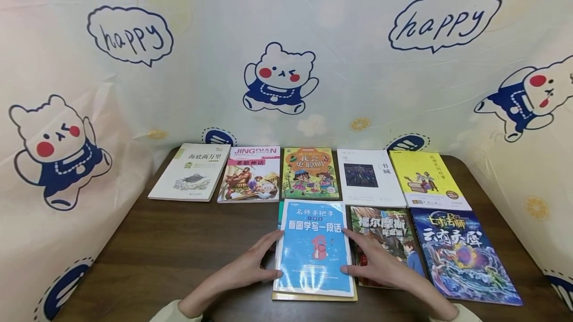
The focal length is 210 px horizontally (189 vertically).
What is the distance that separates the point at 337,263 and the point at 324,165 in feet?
1.075

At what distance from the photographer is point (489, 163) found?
0.613 meters

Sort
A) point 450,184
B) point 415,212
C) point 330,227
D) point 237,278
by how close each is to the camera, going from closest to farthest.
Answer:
point 237,278, point 330,227, point 415,212, point 450,184

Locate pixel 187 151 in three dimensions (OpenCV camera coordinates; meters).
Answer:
(-0.368, -0.035, 0.726)

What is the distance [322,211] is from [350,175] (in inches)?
7.52

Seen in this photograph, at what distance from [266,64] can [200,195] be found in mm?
414

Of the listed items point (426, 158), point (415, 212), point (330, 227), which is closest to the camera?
point (330, 227)

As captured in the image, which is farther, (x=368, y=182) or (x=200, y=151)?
(x=200, y=151)

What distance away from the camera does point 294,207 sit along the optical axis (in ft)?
1.769

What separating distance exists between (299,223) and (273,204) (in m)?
0.102

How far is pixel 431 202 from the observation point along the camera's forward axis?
0.587m

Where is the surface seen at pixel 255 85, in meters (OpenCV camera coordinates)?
(-0.101, -0.214, 0.542)

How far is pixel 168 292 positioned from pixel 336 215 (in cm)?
39.9

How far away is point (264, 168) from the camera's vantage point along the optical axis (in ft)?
2.192

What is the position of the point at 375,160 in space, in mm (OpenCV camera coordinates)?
(271, 1, 704)

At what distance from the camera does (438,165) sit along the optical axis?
686 mm

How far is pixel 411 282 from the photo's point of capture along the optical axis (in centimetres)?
34.9

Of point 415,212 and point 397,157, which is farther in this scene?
point 397,157

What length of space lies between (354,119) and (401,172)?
0.241m

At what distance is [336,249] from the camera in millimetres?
463

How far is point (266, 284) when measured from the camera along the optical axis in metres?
0.449

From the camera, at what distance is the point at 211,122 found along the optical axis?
2.221 feet

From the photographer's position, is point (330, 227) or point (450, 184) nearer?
point (330, 227)
